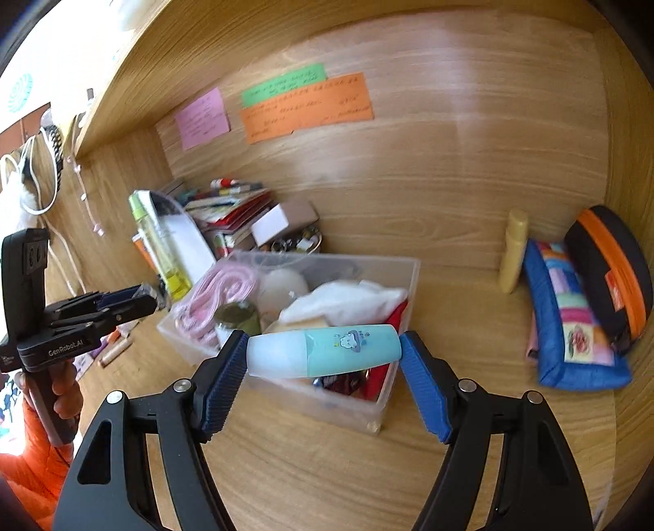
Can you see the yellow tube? yes
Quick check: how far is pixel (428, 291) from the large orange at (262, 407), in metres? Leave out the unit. large orange not found
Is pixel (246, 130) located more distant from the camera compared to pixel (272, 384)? yes
